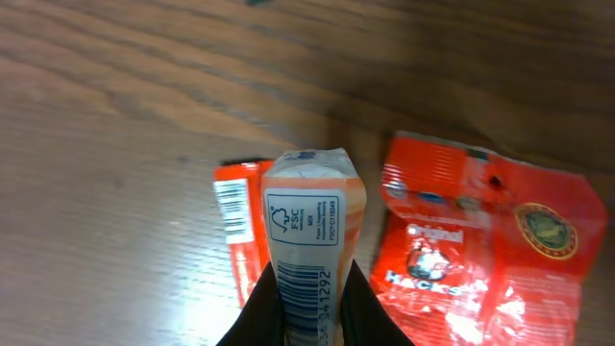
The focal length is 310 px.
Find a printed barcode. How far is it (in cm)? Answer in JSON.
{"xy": [232, 188], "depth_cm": 16.2}
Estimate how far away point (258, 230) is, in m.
0.160
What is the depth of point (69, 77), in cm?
16.9
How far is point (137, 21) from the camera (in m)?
0.167
